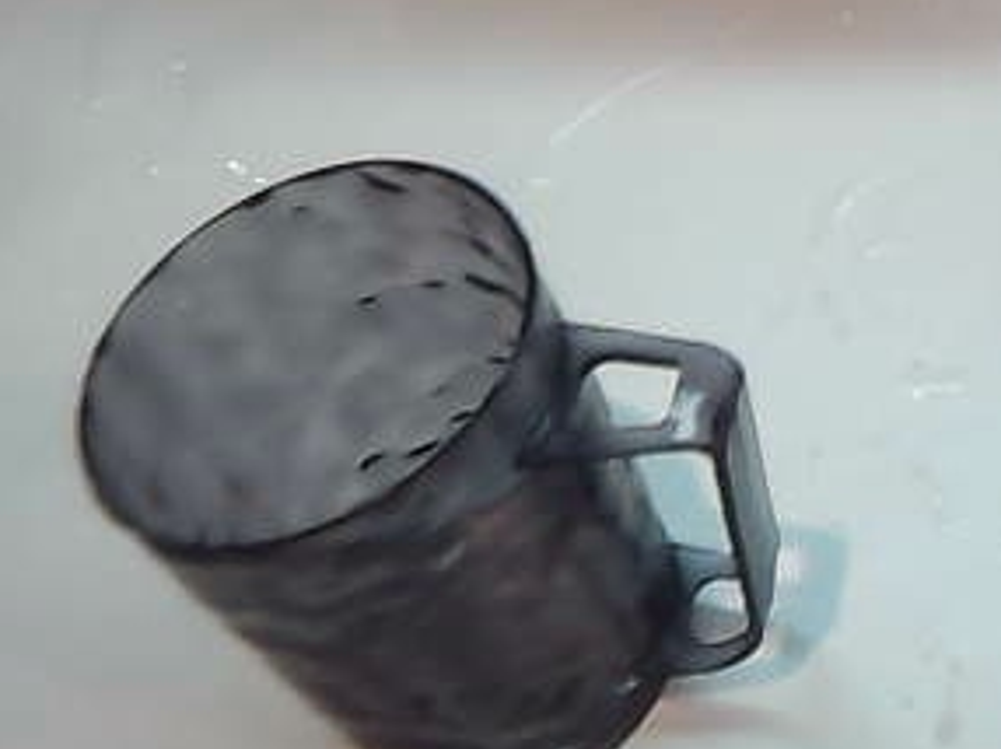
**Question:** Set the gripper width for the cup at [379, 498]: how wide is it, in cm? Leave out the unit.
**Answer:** 7.3

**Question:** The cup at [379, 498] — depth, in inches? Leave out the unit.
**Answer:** 8.9

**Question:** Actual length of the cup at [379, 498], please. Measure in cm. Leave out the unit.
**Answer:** 12.1

